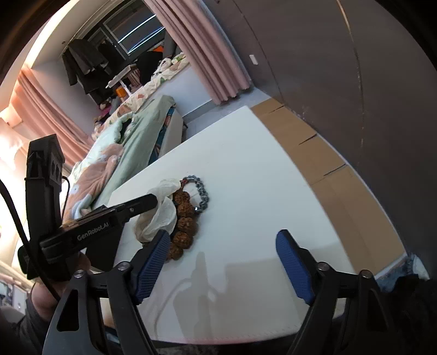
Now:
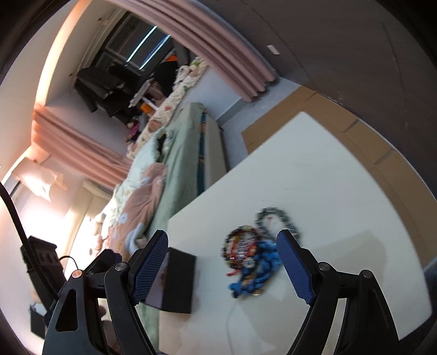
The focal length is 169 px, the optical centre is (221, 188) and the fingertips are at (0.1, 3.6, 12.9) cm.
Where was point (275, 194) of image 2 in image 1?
[200, 168]
